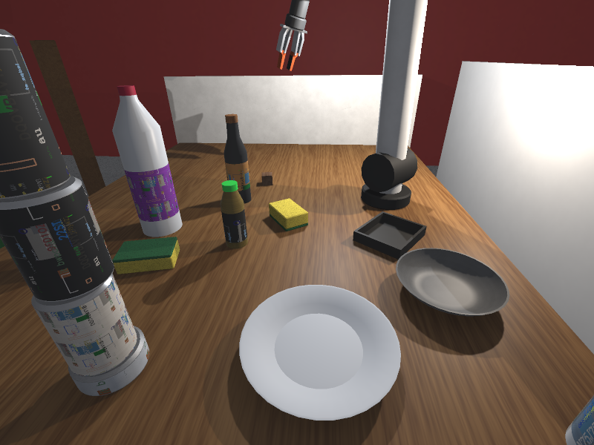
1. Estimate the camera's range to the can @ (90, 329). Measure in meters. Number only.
0.317
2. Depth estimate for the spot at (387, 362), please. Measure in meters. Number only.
0.378
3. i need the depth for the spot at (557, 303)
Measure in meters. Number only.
0.674
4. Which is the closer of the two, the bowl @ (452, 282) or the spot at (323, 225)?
bowl @ (452, 282)
